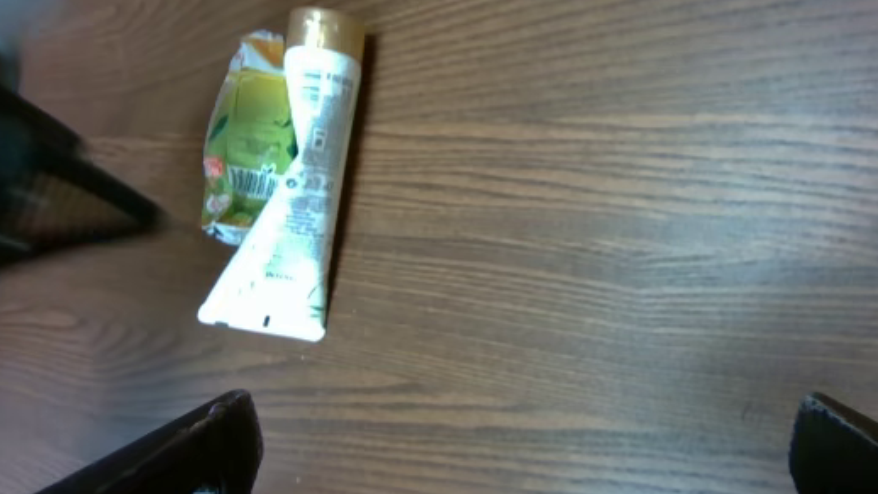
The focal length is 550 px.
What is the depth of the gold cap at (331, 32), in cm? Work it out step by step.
Actual size ~ 4.6 cm
Edge pixels: (288, 25), (363, 38)
Size in pixels = sqrt((363 - 288)**2 + (38 - 25)**2) = 76 px
Depth = focal length * actual size / size in pixels = 550 * 4.6 / 76 = 33.3 cm
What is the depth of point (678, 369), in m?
0.28
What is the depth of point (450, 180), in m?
0.34
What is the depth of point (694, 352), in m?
0.28
